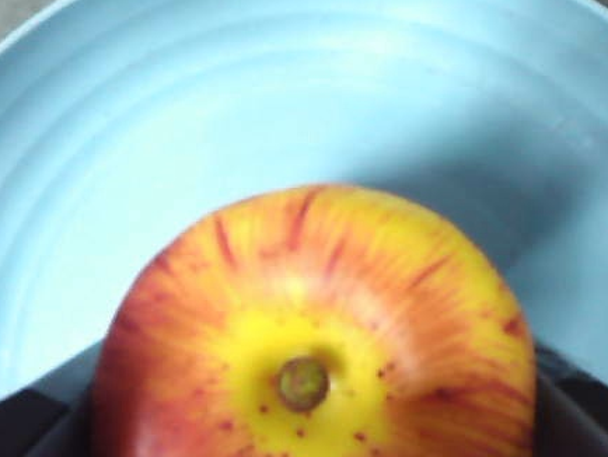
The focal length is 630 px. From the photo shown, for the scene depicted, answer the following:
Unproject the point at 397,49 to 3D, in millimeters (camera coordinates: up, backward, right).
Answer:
(40, -138, 21)

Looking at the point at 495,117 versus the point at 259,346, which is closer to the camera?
the point at 259,346

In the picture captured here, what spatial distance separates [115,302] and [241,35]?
0.07 m

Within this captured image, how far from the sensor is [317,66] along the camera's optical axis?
142mm

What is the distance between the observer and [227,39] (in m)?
0.14

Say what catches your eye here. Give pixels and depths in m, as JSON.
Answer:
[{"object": "apple", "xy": [315, 379], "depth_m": 0.079}, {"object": "plate", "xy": [280, 55], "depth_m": 0.141}]

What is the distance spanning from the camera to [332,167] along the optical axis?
145mm

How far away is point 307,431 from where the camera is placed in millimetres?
79

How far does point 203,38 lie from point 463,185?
66 mm

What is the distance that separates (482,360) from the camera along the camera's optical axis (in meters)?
0.08

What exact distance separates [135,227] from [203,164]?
2.2 centimetres

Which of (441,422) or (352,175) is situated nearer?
(441,422)

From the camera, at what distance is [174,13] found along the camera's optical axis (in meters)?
0.13

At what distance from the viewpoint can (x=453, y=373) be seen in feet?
0.26

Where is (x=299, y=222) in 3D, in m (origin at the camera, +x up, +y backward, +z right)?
(0.001, -0.085, -0.001)

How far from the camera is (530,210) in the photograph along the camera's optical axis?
139 mm
